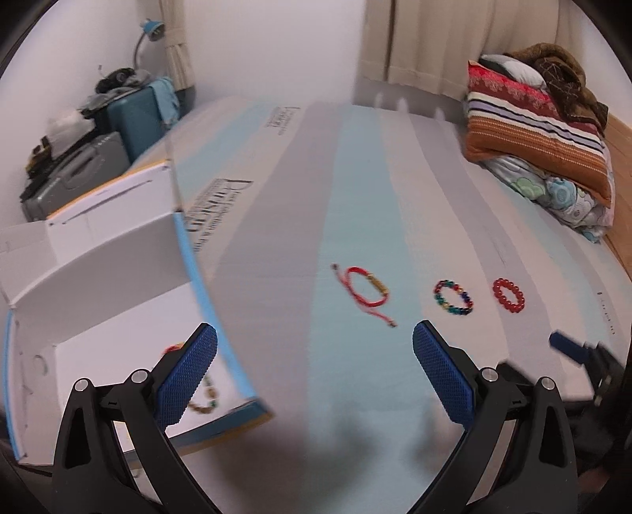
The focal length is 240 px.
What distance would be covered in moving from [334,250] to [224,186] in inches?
12.19

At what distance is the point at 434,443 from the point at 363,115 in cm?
105.9

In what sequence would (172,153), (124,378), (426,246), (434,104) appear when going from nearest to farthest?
(124,378)
(426,246)
(172,153)
(434,104)

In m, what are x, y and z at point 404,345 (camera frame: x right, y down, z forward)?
(0.111, 0.105, 0.272)

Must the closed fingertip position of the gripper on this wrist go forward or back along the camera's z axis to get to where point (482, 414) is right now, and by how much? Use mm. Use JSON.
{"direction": "back", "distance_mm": 85}

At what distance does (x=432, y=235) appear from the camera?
0.42 meters

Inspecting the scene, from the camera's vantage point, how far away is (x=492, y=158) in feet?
2.14

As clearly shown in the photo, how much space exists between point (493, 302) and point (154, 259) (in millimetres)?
507

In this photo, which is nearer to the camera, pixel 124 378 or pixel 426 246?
pixel 124 378

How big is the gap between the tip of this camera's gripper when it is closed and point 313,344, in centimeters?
15.5

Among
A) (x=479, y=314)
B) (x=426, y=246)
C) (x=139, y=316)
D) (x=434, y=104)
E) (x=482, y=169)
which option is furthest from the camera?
(x=434, y=104)

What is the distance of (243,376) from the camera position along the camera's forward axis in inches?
5.42

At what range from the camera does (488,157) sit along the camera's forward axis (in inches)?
25.85

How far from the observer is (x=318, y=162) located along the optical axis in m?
0.60

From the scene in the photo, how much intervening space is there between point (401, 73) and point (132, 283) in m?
1.12

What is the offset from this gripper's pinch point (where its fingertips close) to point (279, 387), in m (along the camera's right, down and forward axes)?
(-0.037, 0.104, 0.105)

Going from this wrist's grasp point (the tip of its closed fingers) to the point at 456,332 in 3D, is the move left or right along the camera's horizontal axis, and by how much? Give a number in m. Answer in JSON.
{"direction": "right", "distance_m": 0.196}

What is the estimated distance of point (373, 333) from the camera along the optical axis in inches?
11.09

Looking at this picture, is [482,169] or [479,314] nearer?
[479,314]

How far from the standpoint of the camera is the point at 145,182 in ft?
1.28

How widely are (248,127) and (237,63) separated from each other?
473 mm

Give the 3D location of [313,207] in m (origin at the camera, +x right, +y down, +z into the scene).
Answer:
(-0.002, -0.100, 0.459)

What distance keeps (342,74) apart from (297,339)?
1.12m

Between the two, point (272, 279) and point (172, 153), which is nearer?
point (272, 279)

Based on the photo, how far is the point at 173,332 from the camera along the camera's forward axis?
268 mm

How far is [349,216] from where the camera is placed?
1.453ft

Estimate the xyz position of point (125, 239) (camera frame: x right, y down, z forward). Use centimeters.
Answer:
(-22.5, -2.5, 22.5)
